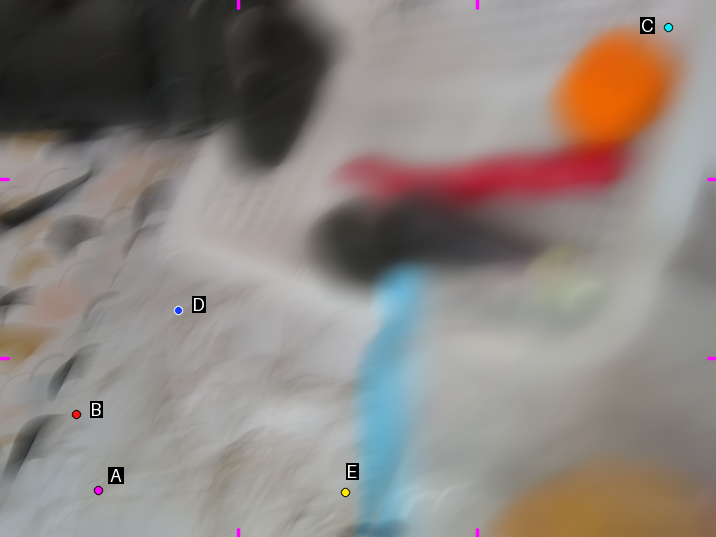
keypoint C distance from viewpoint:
0.283 m
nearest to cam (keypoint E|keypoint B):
Keypoint E
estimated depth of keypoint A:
0.448 m
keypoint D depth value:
0.510 m
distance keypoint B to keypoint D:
0.176 m
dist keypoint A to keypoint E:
0.297 m
